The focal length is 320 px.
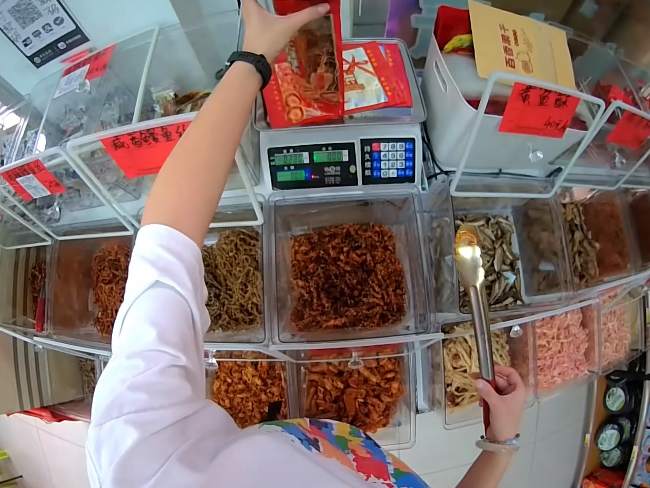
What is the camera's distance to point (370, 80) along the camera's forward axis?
0.579 m

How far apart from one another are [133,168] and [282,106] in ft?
0.985

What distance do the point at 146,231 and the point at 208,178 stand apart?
0.082 m

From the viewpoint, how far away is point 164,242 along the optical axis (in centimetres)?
26.4

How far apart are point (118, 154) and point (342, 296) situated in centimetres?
52.9

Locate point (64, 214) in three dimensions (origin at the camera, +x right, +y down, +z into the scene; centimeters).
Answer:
(-70.7, -7.6, 64.9)

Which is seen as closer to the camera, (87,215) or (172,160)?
(172,160)

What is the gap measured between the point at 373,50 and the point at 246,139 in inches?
13.18

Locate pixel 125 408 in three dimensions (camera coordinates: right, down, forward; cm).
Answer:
(-14.0, 11.9, 17.1)

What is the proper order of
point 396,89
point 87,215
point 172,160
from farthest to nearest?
point 87,215, point 396,89, point 172,160

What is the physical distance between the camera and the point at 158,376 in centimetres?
19.8

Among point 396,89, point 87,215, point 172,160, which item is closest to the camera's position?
point 172,160

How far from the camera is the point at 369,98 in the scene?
566 millimetres

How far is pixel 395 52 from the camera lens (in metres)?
0.583

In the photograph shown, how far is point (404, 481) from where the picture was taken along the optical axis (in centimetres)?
27.2

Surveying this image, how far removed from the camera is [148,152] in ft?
1.332

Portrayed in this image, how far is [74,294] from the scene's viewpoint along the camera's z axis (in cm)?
67.0

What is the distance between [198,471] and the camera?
161 mm

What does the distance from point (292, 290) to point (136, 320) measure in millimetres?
467

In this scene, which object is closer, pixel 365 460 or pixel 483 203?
pixel 365 460

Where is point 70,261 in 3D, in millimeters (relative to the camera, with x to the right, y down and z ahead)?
(-752, 57, 721)

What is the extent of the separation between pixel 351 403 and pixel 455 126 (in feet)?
2.246
